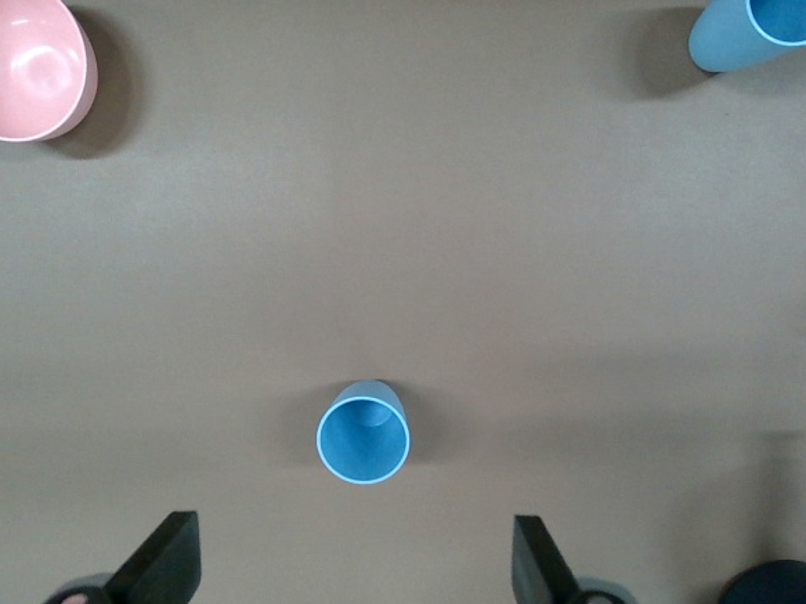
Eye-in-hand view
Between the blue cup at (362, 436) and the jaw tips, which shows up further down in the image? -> The jaw tips are further down in the image.
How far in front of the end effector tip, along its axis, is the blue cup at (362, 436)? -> 0.36 metres more.
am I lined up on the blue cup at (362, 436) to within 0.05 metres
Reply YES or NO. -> NO
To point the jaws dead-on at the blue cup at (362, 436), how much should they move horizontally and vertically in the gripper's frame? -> The gripper should go 0.02 metres to the left and 0.08 metres down.
